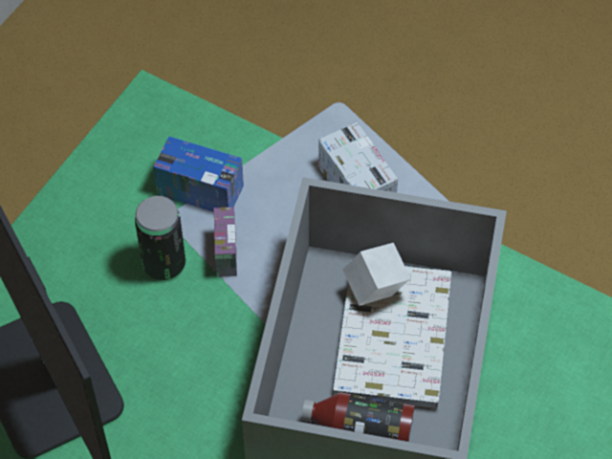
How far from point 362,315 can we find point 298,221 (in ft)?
0.61

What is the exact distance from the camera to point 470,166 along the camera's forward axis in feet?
11.22

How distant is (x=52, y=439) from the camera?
2.21m

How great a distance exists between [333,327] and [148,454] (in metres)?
0.34

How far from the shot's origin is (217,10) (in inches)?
144.47

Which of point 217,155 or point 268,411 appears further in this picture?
point 217,155

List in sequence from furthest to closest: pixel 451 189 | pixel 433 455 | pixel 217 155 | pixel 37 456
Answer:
pixel 451 189 > pixel 217 155 > pixel 37 456 > pixel 433 455

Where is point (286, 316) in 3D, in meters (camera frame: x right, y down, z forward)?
(-0.029, 0.126, 2.250)

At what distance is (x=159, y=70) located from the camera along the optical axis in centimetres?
357.1

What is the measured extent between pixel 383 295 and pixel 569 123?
4.358 feet

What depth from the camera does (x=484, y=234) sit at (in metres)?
2.27

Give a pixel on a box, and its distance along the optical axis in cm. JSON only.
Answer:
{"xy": [355, 160], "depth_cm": 239.5}

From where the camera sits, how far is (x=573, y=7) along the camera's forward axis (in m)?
3.67

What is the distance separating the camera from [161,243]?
227.3 centimetres

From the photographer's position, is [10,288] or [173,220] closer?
[10,288]

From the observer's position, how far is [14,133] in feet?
11.39

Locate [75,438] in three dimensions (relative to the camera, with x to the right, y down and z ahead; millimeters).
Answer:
(-331, 300, 2219)

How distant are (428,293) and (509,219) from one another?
3.479ft
